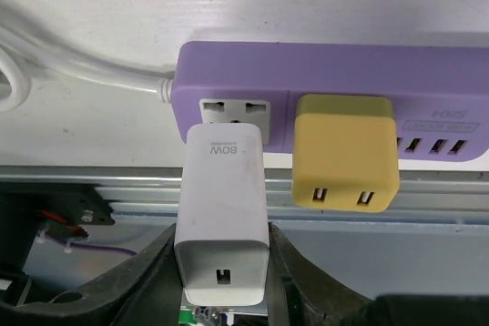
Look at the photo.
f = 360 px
If the camera were level and pointing due south, would the yellow plug seen at (345, 153) be toward the west or east?
West

For an observer opposite the camera and looking at it, does the purple power strip seen at (340, 71) appear to the left of the white plug seen at (223, 199)?
Yes

After mirroring the image horizontally, which of the two has the smaller x coordinate, the yellow plug seen at (345, 153) or the white plug seen at (223, 199)?
The yellow plug

